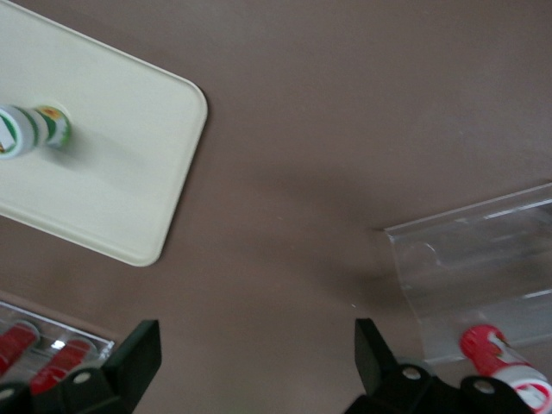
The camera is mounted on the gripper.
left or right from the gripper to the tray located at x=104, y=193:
Left.
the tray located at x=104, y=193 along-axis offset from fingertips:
30.1cm.
